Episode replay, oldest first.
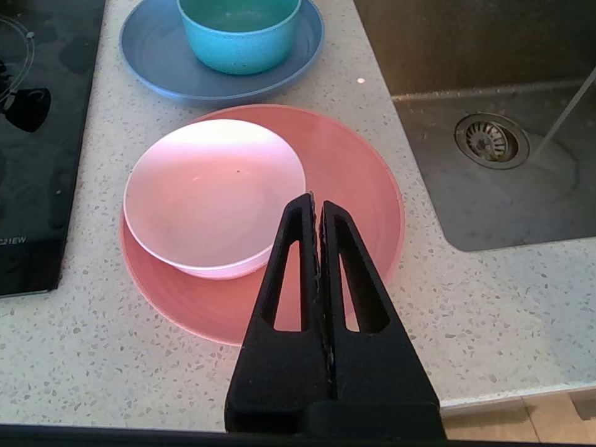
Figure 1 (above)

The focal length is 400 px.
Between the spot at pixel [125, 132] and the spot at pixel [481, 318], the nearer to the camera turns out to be the spot at pixel [481, 318].
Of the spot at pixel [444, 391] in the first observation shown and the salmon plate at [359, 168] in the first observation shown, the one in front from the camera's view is the spot at pixel [444, 391] in the first observation shown.
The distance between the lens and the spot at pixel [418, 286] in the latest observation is 29 cm.
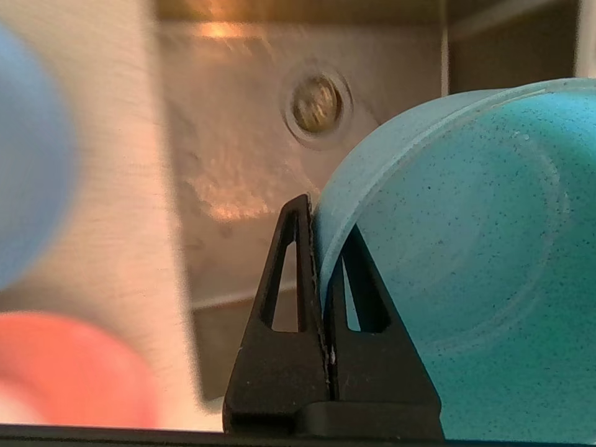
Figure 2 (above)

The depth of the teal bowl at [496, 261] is 16 cm.
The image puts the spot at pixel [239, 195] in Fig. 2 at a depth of 57 cm.
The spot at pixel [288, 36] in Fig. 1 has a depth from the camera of 37 cm.
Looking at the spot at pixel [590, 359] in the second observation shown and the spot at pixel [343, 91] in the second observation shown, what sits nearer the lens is the spot at pixel [590, 359] in the second observation shown.
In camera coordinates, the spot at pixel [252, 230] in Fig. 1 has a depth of 29 cm.
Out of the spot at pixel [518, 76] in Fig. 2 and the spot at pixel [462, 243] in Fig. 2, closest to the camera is the spot at pixel [462, 243] in Fig. 2.
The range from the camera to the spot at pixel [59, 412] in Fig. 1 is 24 cm.
